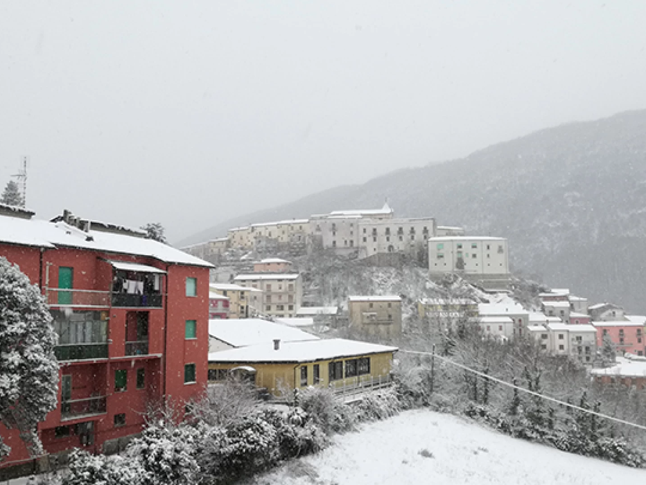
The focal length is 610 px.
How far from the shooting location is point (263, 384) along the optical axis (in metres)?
27.7

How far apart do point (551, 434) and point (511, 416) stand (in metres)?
2.37

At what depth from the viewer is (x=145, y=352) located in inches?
900

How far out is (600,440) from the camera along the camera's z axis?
105 ft

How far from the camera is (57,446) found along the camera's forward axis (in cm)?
2018

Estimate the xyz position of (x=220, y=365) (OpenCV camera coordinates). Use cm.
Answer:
(-459, 558, 2812)

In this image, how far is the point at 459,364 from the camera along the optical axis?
126 ft

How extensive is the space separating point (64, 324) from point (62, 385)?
2025mm

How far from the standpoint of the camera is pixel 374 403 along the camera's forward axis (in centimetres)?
3022

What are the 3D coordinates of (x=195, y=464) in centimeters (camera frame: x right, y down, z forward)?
(-362, 633, 1779)

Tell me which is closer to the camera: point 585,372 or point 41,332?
point 41,332

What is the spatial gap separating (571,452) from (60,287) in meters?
26.6

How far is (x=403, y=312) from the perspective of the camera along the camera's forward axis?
7705cm

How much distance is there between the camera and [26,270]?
19.0 m

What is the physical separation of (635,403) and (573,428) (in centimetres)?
1198

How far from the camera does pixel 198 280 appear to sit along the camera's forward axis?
86.3 feet

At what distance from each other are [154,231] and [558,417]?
1612 inches

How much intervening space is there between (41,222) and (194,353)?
7.62 meters

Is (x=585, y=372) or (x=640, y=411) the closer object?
(x=640, y=411)

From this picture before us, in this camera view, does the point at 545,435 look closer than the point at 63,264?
No

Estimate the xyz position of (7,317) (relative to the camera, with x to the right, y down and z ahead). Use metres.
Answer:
(-7.61, 1.81, 15.37)

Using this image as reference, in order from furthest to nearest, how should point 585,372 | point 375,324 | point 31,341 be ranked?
point 375,324 > point 585,372 > point 31,341

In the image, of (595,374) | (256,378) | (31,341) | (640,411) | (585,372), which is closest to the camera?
(31,341)
